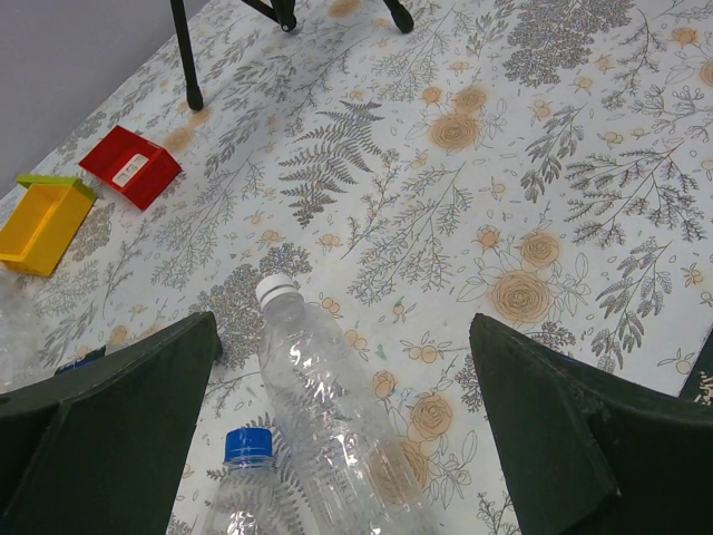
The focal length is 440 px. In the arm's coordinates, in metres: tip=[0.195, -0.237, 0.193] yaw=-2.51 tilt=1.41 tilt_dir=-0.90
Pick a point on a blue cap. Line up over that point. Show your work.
Blue cap: at (248, 440)
Where the gripper would land: (410, 424)
Error right in the image ≈ -0.097 m
Error up in the image ≈ -0.014 m
Image right, in the arm's axes = (cos(yaw), sin(yaw)) = (cos(-2.51), sin(-2.51)) = (-0.807, -0.590)
Image up, in the arm's axes = (-sin(yaw), cos(yaw)) = (0.590, -0.807)
Move = error right * image right + error up * image up = -0.097 * (-0.807, -0.590) + (-0.014) * (0.590, -0.807) = (0.070, 0.069) m
Target = tip + move = (0.195, -0.237) + (0.070, 0.069) = (0.265, -0.168) m
Distance to move = sqrt(0.070^2 + 0.069^2) = 0.098 m
Lined up before moving (within 0.02 m)? 0.098 >= 0.02, so no
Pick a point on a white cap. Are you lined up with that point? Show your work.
White cap: at (275, 284)
Where the gripper would land: (410, 424)
Error right in the image ≈ -0.086 m
Error up in the image ≈ 0.093 m
Image right, in the arm's axes = (cos(yaw), sin(yaw)) = (cos(-2.51), sin(-2.51)) = (-0.807, -0.590)
Image up, in the arm's axes = (-sin(yaw), cos(yaw)) = (0.590, -0.807)
Move = error right * image right + error up * image up = -0.086 * (-0.807, -0.590) + 0.093 * (0.590, -0.807) = (0.124, -0.024) m
Target = tip + move = (0.195, -0.237) + (0.124, -0.024) = (0.319, -0.261) m
Distance to move = sqrt(0.124^2 + (-0.024)^2) = 0.126 m
Lined up (within 0.02 m)? 0.126 >= 0.02, so no
